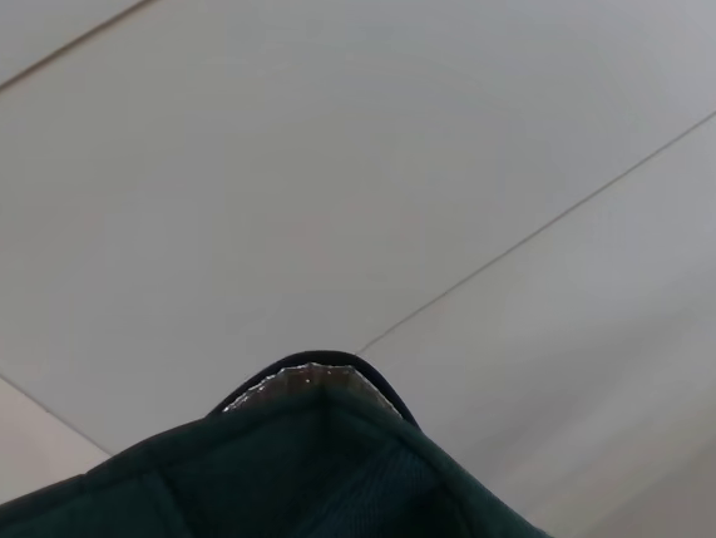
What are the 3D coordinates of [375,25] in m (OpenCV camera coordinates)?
(0.010, -0.138, 0.438)

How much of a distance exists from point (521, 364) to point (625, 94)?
1.138ft

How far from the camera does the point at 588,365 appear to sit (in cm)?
96.1

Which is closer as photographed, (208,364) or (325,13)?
(325,13)

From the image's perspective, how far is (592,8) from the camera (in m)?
0.521

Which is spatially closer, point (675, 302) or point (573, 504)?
point (675, 302)

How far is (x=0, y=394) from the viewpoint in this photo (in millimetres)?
470

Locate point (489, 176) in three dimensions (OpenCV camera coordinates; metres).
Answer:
(0.101, -0.071, 0.589)

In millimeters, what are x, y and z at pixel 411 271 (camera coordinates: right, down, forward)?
(44, 2, 624)

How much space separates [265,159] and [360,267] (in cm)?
14.9

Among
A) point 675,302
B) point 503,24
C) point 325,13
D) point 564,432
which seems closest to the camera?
point 325,13

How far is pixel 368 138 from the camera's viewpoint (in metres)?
0.496

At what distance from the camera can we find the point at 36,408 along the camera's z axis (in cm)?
50.9

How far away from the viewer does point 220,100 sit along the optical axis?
42.0 centimetres

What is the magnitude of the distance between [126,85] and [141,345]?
20.1 cm

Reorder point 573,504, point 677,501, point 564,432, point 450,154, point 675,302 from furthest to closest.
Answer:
point 677,501 → point 573,504 → point 564,432 → point 675,302 → point 450,154

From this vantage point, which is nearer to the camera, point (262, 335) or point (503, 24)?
point (503, 24)

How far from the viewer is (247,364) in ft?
1.957

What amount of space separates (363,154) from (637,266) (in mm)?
451

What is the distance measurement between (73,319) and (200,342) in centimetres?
10.1

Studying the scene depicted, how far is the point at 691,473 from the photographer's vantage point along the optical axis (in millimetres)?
1601

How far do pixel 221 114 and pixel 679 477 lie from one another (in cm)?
148.1

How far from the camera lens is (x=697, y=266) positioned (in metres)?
0.924
